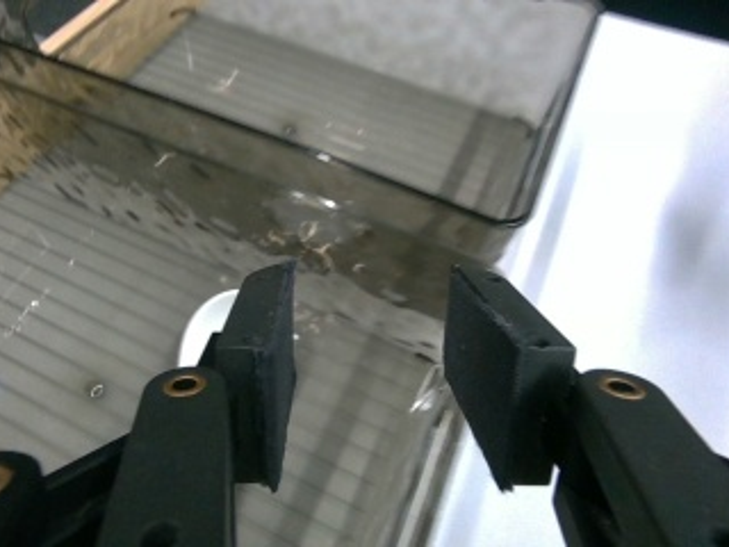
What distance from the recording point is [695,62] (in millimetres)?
350

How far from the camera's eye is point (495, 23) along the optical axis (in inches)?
10.52

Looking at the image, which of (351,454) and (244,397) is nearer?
(244,397)

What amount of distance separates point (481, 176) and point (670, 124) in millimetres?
132

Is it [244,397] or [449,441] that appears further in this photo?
[449,441]

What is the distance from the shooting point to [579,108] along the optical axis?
1.038ft

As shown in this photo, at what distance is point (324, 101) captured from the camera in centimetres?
30.2

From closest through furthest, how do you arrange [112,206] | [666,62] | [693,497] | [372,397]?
[693,497]
[372,397]
[112,206]
[666,62]

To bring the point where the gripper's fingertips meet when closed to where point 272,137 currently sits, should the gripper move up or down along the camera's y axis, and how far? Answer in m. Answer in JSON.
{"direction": "up", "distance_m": 0.057}

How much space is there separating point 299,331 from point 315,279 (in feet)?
0.081

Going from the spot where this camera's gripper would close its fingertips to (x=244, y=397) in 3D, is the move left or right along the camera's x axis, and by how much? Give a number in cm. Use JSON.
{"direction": "left", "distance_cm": 1.9}

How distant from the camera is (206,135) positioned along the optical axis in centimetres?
18.1

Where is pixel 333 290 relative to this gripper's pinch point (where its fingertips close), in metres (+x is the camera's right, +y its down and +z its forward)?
(-0.015, 0.000, 0.104)

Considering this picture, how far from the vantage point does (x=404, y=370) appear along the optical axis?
0.706 ft

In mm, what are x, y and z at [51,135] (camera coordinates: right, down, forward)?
(-134, -59, 201)

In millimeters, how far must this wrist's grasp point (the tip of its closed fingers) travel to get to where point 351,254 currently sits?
77

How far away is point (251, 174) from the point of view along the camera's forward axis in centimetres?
17.1

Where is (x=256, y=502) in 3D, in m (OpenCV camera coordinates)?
(-0.041, 0.086, 0.183)

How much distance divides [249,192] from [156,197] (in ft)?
0.183

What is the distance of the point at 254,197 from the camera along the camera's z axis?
0.182 meters

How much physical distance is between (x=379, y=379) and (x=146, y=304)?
110mm

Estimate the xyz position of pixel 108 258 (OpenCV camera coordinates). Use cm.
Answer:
(-12.3, -0.7, 22.9)

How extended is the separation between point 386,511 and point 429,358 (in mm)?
64

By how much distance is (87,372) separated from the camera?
200 millimetres

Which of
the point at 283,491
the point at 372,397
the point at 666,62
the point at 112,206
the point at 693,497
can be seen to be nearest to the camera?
the point at 693,497

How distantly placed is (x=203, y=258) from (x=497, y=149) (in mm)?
177

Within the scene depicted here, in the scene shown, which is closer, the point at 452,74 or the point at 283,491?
the point at 283,491
